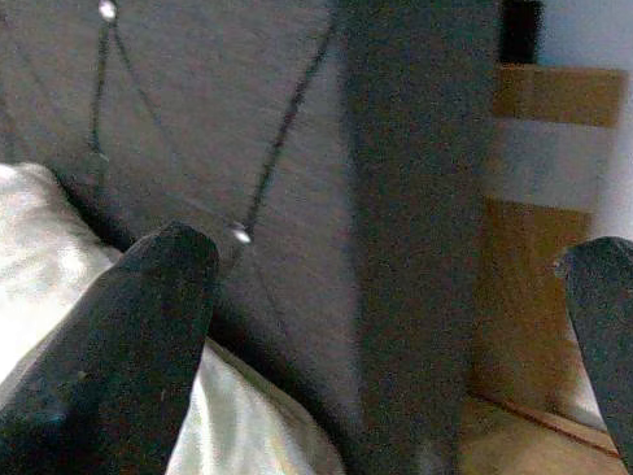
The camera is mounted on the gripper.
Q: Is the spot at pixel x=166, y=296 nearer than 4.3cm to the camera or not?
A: No.
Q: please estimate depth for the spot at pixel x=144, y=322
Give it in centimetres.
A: 7.0cm.
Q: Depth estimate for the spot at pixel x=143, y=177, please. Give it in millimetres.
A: 551mm.
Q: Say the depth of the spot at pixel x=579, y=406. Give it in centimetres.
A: 85.7cm.
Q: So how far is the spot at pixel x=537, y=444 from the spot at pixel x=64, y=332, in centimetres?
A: 93.6cm.
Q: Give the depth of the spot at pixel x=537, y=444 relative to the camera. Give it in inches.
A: 33.5in.
